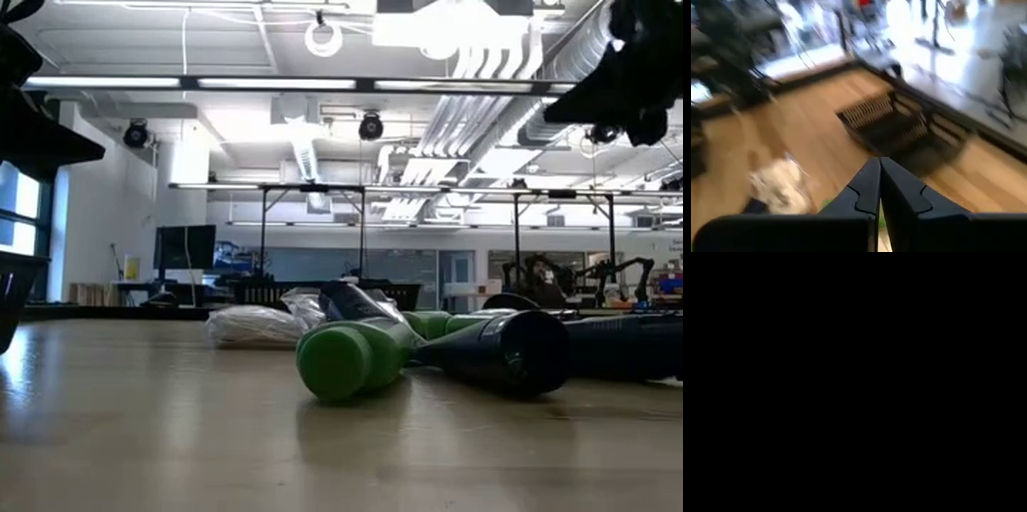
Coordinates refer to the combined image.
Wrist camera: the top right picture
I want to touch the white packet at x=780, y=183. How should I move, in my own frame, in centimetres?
13.5 cm to the left, 15.0 cm down and 20.0 cm forward

